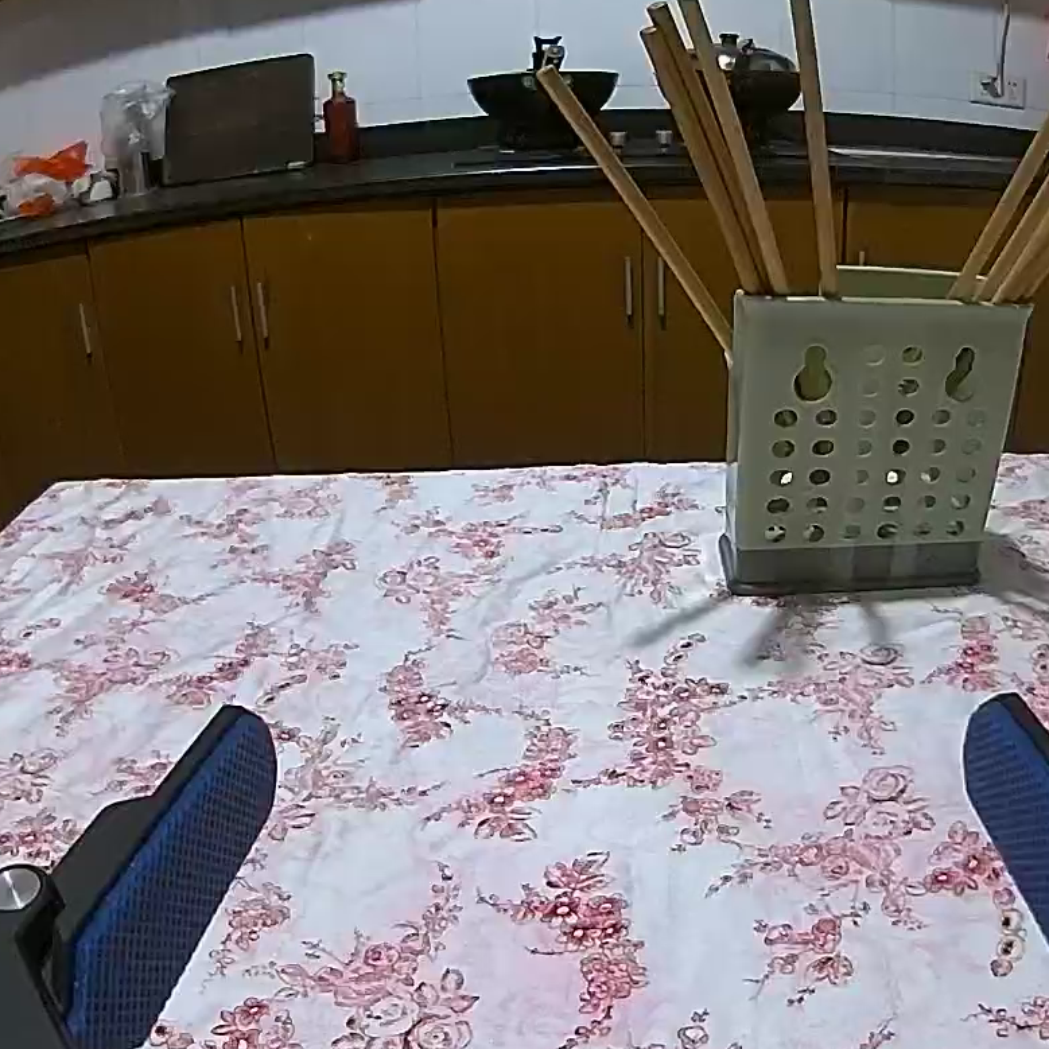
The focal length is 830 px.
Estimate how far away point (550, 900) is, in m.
0.224
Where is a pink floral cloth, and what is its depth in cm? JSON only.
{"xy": [620, 971], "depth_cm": 19.9}
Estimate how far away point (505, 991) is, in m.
0.192
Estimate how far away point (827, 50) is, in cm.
180.7
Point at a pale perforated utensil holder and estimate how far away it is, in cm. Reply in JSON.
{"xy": [874, 400], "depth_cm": 34.1}
